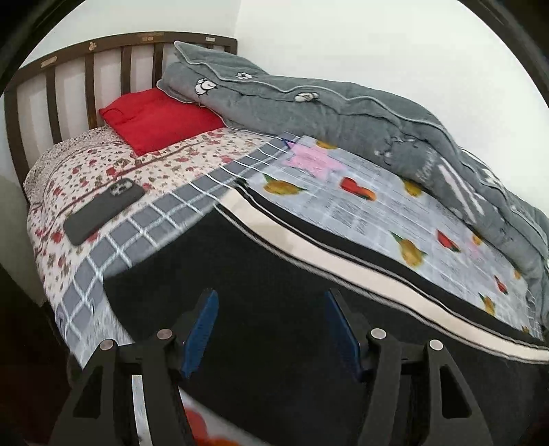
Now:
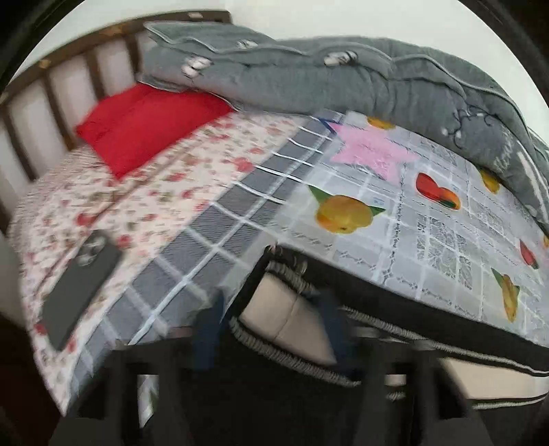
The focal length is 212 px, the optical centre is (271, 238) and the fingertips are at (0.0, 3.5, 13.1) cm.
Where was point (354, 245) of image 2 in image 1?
[282, 199]
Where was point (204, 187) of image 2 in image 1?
[200, 167]
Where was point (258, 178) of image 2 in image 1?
[234, 166]
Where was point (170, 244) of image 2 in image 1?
[178, 188]
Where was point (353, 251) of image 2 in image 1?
[280, 202]
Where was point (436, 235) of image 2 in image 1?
[342, 205]
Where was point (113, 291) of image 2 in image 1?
[138, 206]
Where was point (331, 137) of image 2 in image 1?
[286, 150]
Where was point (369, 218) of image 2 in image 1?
[296, 191]
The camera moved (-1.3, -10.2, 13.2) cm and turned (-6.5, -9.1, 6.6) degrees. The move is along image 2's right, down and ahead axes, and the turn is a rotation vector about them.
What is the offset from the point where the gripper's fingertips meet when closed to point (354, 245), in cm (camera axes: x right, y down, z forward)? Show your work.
In image 1: (282, 199)
Lens distortion: small
Without the rotation = (282, 199) rotated by (6.5, 9.1, -6.6) degrees = (311, 169)
Disparity in y = 169 − 245 = -76 px
Pixels from centre = 169 − 238 = -69 px
Depth = (focal length × move down − pixels from centre × move ahead) ÷ disparity = (212 × (-10.2) − (-69) × 13.2) ÷ (-76) = (-2162.4 − (-910.8)) ÷ (-76) = -1251.6 ÷ (-76) = 16.5 cm
Right of the camera ≈ 6.9 cm
Down from the camera ≈ 0.6 cm
From the fingertips = (right, down, depth) − fingertips = (6.9, 0.6, 16.5) − (0.0, 3.5, 13.1) = (6.9, -2.9, 3.4) cm
Between the fingers? no
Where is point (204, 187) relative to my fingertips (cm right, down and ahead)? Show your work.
In image 1: (200, 167)
Lens distortion: too large to triangulate
Depth by eye ≈ 22.9 cm
Right of the camera ≈ -7.6 cm
Down from the camera ≈ -5.8 cm
From the fingertips = (right, down, depth) − fingertips = (-7.6, -5.8, 22.9) − (0.0, 3.5, 13.1) = (-7.6, -9.3, 9.8) cm
Between the fingers? no
